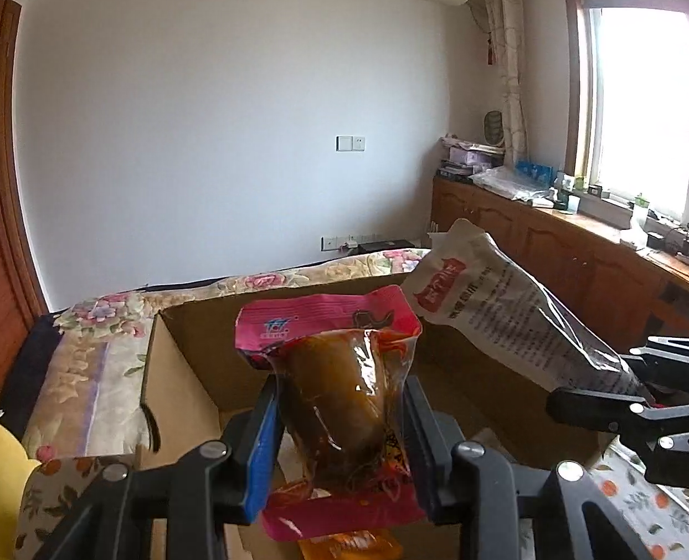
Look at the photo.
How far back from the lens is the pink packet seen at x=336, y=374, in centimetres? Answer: Maybe 10.6 centimetres.
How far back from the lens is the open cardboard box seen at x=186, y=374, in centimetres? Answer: Maybe 25.4 centimetres.
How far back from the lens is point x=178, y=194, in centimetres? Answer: Maybe 159.9 centimetres.
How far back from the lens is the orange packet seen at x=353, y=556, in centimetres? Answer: Maybe 17.1 centimetres.
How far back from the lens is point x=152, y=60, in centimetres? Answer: Maybe 123.2 centimetres.
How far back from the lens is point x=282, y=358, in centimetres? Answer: Maybe 11.2 centimetres.
